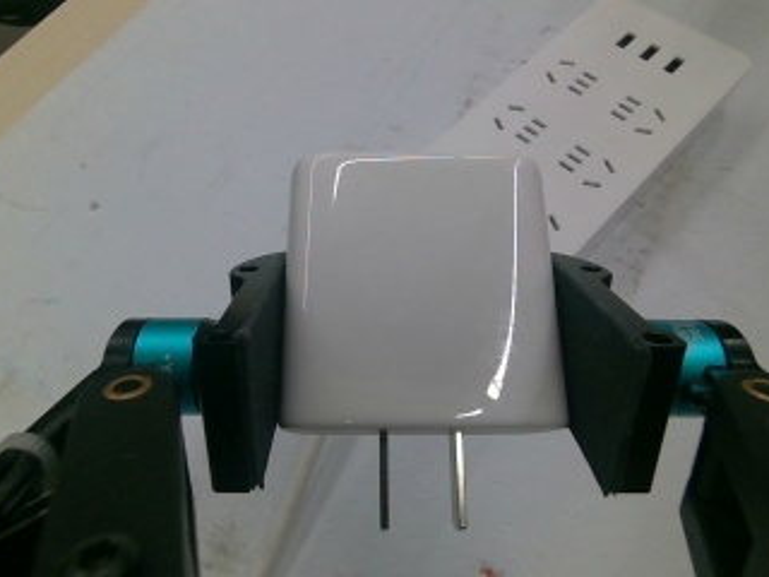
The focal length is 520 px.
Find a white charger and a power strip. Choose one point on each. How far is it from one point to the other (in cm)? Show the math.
White charger: at (421, 349), depth ≈ 9.2 cm
Power strip: at (599, 106), depth ≈ 25.8 cm
Gap across the image ≈ 14.6 cm
Depth gap = 25.8 − 9.2 = 16.6 cm
Distance = √(gap across the image² + depth gap²) = √(14.6² + 16.6²) = 22.1 cm
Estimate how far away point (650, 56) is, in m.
0.27
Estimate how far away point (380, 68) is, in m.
0.32
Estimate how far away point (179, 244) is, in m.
0.28
